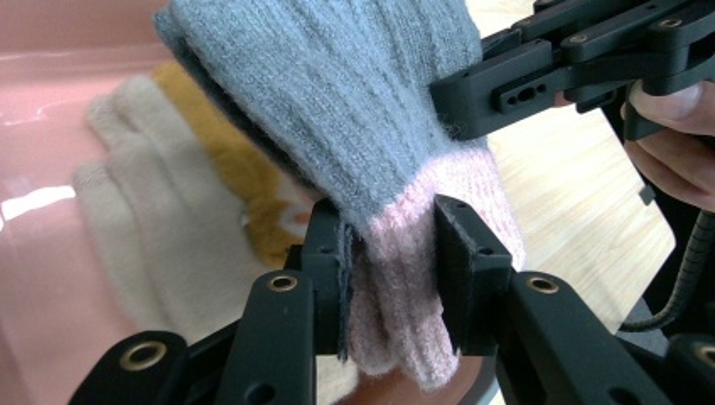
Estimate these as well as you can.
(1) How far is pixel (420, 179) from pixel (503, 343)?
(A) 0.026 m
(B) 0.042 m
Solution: B
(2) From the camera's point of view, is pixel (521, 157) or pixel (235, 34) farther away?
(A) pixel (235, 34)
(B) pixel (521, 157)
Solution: B
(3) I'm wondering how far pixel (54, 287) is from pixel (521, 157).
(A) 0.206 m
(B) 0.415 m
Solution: B
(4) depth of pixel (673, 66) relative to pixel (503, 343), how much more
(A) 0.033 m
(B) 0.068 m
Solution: A
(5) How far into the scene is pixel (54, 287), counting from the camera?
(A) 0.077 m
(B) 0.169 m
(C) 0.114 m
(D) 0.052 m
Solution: B
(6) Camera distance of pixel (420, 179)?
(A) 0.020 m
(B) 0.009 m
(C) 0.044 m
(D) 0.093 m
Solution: D
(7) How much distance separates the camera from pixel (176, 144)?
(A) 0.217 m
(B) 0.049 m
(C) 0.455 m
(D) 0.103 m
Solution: A
